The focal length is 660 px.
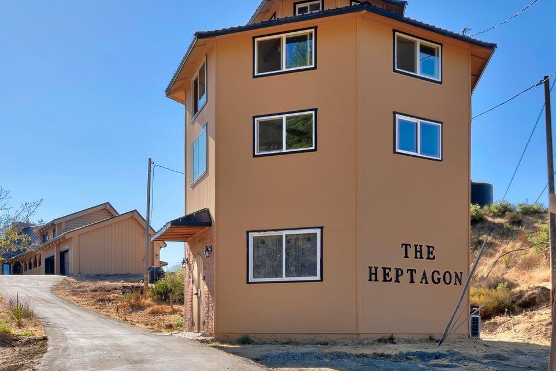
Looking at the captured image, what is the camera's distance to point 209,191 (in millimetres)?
17674

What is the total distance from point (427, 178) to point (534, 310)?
27.5ft

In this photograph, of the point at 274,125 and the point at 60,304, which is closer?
the point at 274,125

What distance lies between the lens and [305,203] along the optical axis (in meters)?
16.5

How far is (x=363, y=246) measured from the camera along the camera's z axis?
52.9ft

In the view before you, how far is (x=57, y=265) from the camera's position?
43.5 m

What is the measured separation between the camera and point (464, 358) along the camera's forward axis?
1293 cm

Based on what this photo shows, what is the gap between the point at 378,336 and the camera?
52.7 ft

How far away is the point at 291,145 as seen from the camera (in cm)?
1699

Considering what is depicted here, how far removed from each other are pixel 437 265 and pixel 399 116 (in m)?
4.04

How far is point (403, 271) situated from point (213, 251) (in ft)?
16.0

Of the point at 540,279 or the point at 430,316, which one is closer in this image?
the point at 430,316

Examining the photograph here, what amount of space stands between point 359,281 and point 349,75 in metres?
5.20

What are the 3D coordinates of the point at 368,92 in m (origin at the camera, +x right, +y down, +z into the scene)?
(2.30, -2.38, 16.84)

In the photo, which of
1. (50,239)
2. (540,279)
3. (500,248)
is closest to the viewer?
(540,279)

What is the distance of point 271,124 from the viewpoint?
678 inches

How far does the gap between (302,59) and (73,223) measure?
103ft

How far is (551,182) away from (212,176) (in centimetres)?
1180

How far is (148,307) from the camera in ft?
92.4

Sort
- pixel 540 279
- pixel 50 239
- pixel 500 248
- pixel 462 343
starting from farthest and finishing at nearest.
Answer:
pixel 50 239 > pixel 500 248 > pixel 540 279 > pixel 462 343

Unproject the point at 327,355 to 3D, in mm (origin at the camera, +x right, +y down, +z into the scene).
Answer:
(984, 3401, 13079)

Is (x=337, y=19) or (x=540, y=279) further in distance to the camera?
(x=540, y=279)

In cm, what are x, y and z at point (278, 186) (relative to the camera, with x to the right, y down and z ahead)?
(1, 3, 1673)
